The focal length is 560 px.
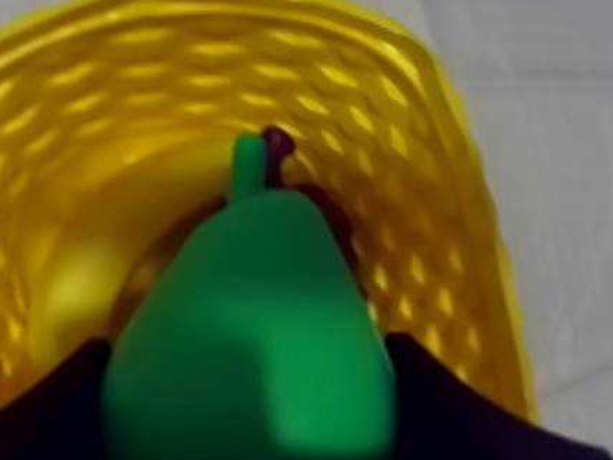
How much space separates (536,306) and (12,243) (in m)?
0.251

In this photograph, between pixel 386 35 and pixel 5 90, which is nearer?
pixel 5 90

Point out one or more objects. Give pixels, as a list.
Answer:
- green pear [252, 350]

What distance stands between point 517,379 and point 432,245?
0.188 ft

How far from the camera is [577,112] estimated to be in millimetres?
305

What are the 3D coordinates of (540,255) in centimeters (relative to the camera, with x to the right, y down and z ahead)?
(12.7, 1.3, 28.3)

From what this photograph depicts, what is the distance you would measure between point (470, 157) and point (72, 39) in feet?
0.419

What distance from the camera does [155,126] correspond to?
0.207m

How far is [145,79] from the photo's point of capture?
0.610 ft

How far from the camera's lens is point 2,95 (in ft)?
0.486

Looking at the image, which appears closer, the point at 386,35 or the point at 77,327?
the point at 386,35

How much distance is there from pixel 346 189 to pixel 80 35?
117 mm

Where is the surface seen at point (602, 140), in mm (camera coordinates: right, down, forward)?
(184, -55, 307)

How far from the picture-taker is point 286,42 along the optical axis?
0.181 metres

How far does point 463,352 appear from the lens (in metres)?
0.188

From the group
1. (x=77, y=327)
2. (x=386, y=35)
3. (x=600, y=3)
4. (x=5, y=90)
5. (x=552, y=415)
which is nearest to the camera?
(x=5, y=90)

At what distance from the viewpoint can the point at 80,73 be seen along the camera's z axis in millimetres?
166

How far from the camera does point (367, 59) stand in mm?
182
